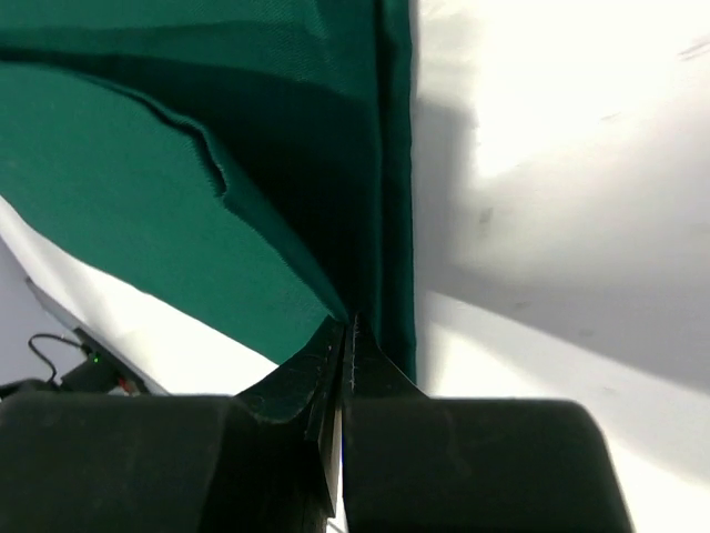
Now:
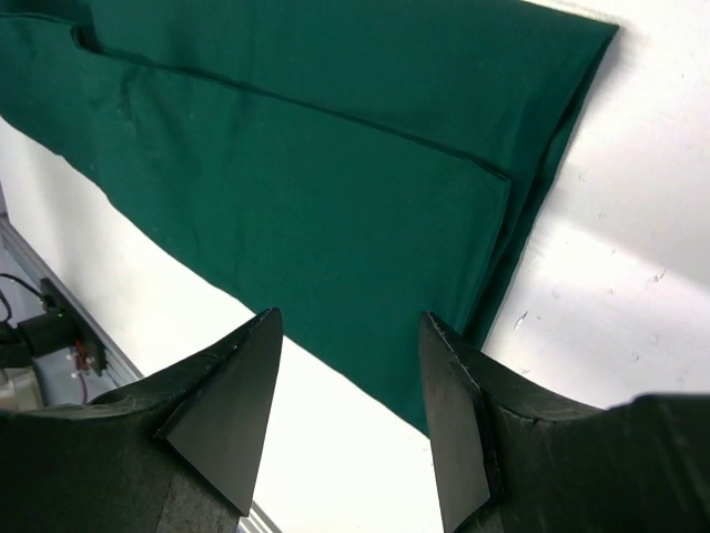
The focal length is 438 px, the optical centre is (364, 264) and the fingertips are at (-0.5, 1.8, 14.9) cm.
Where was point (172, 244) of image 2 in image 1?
[87, 255]
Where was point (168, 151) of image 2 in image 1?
[20, 157]
